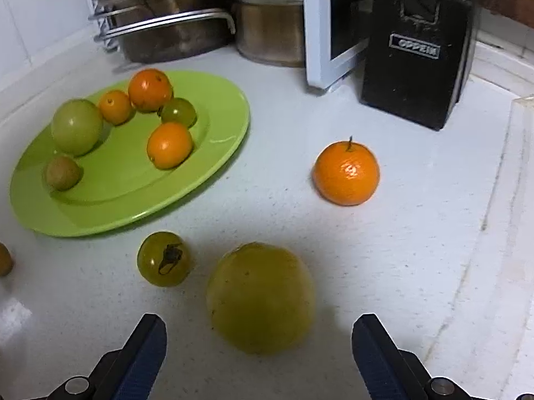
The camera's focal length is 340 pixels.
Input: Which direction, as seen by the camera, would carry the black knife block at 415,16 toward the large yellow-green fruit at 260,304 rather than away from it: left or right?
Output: left
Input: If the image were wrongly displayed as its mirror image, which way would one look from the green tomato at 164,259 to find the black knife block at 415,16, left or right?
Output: left
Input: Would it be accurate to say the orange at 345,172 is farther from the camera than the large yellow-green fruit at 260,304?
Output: yes
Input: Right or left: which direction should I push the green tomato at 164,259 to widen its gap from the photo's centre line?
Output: left
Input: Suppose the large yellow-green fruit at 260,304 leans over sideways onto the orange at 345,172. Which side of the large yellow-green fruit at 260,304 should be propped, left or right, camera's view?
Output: right
